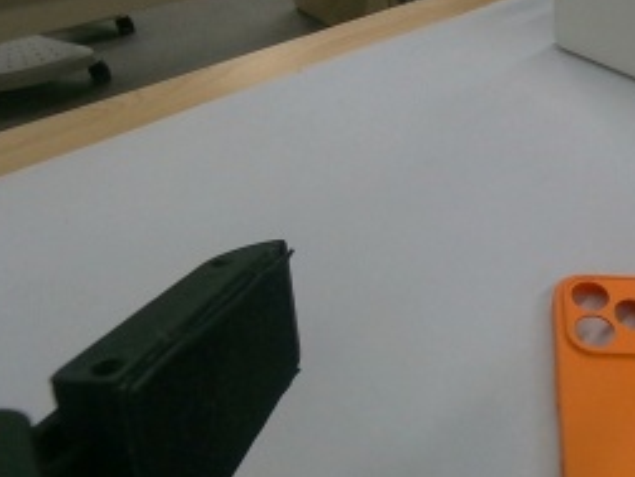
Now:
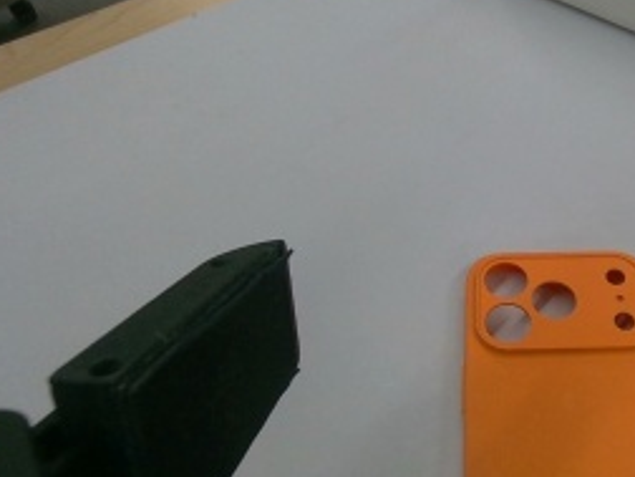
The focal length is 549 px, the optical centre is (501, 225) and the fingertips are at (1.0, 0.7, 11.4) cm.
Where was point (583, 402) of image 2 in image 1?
out of view
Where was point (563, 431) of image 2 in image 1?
out of view
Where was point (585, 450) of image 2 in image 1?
out of view
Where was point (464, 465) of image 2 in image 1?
[562, 448]
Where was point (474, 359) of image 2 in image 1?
[565, 359]
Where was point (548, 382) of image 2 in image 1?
[633, 381]
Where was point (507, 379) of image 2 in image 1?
[596, 377]
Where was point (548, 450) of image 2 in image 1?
out of view
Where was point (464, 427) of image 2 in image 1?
[561, 416]
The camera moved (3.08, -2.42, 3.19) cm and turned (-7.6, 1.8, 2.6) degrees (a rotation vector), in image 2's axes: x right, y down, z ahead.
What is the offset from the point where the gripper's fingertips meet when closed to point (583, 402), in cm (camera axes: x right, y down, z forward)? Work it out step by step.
Same point in image 1: out of view, so can't triangulate
Depth by eye ≈ 18.6 cm
Right of the camera = (x - centre x) * depth / focal length = (583 - 501) * 18.6 / 549 = 2.8 cm
Down from the camera = (y - centre y) * depth / focal length = (402 - 225) * 18.6 / 549 = 6.0 cm
From the fingertips = (right, down, depth) - fingertips = (2.8, 6.0, 18.6) - (1.0, 0.7, 11.4) = (1.8, 5.3, 7.2) cm
Between the fingers? no
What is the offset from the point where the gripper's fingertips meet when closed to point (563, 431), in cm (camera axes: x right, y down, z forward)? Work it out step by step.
Same point in image 1: out of view, so can't triangulate
Depth by eye ≈ 18.0 cm
Right of the camera = (x - centre x) * depth / focal length = (563 - 501) * 18.0 / 549 = 2.0 cm
Down from the camera = (y - centre y) * depth / focal length = (431 - 225) * 18.0 / 549 = 6.8 cm
From the fingertips = (right, down, depth) - fingertips = (2.0, 6.8, 18.0) - (1.0, 0.7, 11.4) = (1.0, 6.1, 6.6) cm
Between the fingers? no
